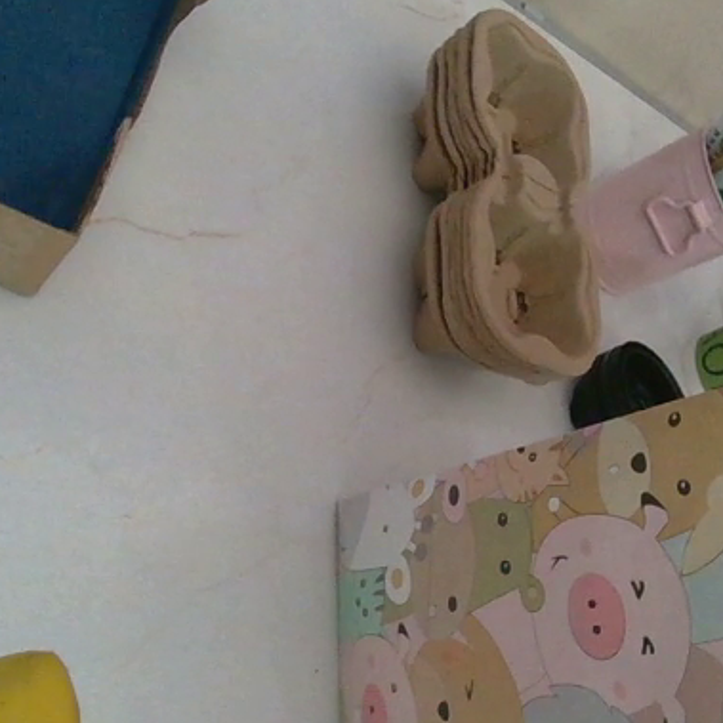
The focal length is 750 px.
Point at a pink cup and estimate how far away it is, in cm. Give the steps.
Location: (653, 218)
Endpoints: (636, 164), (679, 270)
Apparent size = √((679 − 636)² + (270 − 164)²) = 114 px
Actual size ≈ 8.3 cm
Depth = focal length × actual size ÷ apparent size = 750 × 8.3 ÷ 114 = 54.6 cm
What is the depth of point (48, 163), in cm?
30.8
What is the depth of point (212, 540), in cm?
32.6
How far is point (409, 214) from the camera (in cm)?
46.0
